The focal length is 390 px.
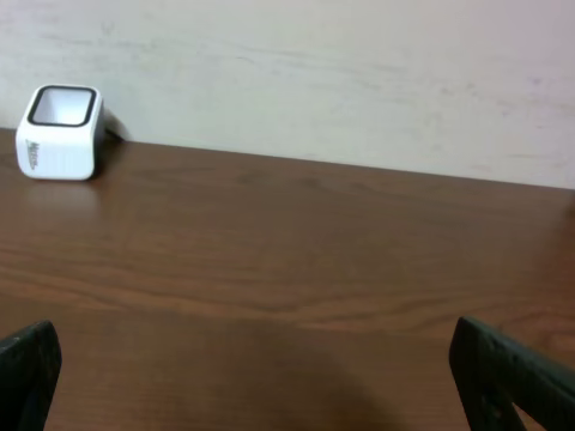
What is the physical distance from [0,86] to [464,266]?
663mm

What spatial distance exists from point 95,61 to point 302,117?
1.011 ft

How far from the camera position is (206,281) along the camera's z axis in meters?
0.352

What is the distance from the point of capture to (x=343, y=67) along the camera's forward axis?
1.824 feet

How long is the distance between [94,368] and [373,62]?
50.6cm

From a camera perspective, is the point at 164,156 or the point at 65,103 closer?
the point at 65,103

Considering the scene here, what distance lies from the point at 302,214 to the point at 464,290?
19.1 centimetres

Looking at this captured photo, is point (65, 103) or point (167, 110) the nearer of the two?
point (65, 103)

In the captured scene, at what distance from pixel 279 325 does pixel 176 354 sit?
3.43 inches

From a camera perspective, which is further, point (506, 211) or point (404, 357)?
point (506, 211)

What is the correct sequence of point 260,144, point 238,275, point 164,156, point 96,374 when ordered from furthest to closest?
point 260,144 → point 164,156 → point 238,275 → point 96,374

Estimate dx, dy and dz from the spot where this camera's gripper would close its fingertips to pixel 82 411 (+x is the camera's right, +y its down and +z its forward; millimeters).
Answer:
(-119, 88, 136)

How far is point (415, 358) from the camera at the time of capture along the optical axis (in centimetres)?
31.7

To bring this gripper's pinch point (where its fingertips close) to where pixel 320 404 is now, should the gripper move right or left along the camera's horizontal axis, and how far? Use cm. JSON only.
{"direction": "right", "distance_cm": 3.1}

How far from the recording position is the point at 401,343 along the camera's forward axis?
328 millimetres

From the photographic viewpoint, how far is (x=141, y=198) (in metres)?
0.456

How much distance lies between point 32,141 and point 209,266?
0.262 meters

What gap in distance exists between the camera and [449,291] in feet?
1.305

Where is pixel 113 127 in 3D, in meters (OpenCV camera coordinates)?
(-0.268, -0.135, 0.573)

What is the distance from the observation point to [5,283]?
306 millimetres

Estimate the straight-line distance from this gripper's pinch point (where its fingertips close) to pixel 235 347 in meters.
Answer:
0.212

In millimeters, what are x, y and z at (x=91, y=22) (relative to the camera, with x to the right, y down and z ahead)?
(-263, -261, 496)

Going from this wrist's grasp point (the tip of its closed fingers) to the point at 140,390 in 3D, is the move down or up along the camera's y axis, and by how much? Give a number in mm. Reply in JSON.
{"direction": "down", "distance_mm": 82}

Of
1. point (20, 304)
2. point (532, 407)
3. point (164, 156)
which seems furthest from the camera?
point (164, 156)

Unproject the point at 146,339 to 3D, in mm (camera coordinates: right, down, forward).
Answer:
(-107, 94, 285)

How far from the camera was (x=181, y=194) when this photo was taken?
1.562ft

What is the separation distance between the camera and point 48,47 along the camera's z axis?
0.506m
